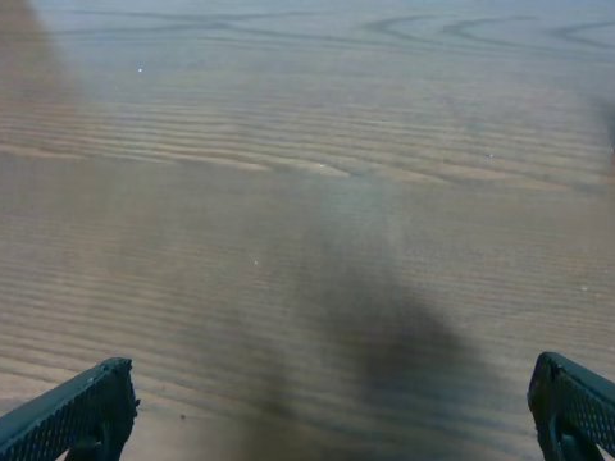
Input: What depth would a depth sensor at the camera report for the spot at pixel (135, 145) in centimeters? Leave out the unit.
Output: 35.6
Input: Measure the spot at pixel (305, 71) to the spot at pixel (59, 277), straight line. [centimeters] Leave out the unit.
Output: 28.7
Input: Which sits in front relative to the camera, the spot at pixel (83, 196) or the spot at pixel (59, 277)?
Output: spot at pixel (59, 277)
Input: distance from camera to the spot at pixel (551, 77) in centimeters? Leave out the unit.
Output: 38.5
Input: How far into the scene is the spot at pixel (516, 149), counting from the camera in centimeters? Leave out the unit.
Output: 32.2
